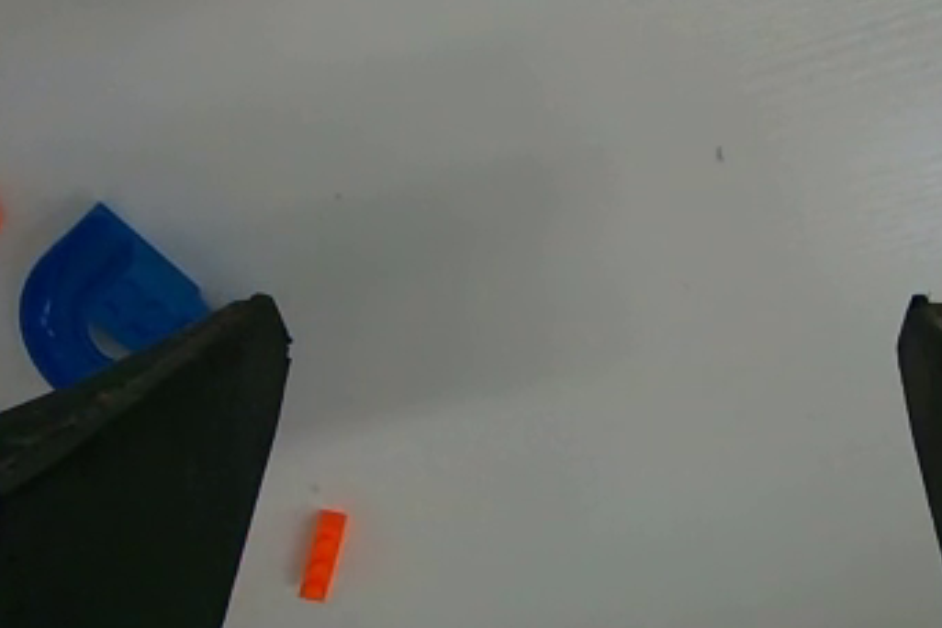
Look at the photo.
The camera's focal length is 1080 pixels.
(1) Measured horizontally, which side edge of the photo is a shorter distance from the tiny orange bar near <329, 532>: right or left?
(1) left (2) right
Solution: 1
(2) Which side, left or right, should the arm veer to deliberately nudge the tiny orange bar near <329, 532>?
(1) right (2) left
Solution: 2
